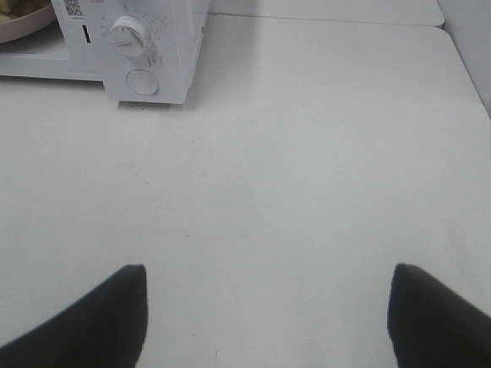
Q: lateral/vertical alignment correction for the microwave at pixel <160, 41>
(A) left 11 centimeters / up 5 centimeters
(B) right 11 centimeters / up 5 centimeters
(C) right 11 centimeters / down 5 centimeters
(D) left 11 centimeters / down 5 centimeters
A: A
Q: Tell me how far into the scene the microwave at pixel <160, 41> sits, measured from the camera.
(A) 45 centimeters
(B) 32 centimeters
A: A
